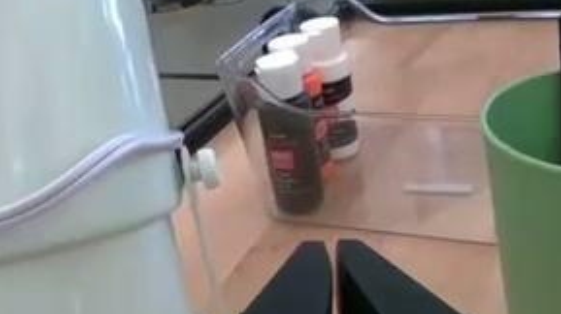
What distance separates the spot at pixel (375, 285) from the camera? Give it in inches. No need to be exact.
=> Roughly 3 inches.
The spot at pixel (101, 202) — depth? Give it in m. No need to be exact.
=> Roughly 0.21 metres.
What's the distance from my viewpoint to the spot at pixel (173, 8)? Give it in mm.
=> Roughly 4584 millimetres.
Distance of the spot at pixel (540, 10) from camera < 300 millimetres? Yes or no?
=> No.
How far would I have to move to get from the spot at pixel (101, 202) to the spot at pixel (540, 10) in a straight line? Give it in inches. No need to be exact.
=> Roughly 24 inches.
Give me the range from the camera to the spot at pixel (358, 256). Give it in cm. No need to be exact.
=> Roughly 10 centimetres.
